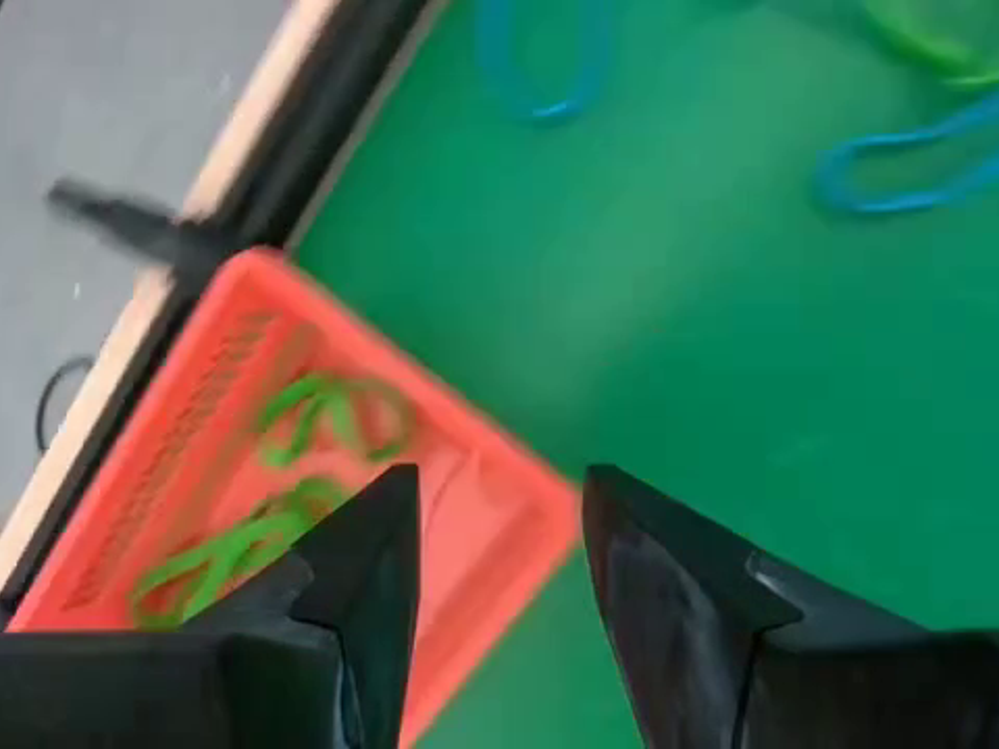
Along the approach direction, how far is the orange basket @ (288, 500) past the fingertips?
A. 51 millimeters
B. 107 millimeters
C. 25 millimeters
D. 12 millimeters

B

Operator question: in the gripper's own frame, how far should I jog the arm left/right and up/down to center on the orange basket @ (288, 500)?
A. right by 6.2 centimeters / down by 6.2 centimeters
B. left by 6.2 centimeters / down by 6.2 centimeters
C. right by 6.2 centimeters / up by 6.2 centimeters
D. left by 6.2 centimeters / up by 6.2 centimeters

B

